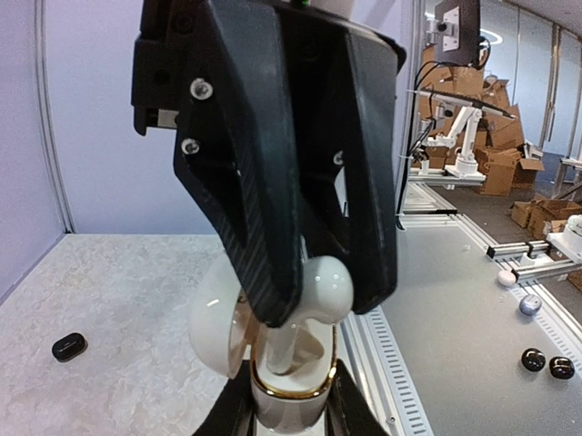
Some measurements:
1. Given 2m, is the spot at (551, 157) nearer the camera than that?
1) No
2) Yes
1) No
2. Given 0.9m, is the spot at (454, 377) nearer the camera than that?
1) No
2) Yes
2) Yes
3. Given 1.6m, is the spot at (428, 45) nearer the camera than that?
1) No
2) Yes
2) Yes
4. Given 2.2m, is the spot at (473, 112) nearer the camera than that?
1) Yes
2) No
1) Yes
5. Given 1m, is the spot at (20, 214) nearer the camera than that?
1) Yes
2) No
1) Yes
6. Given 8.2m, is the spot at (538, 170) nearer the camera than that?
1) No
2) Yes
2) Yes
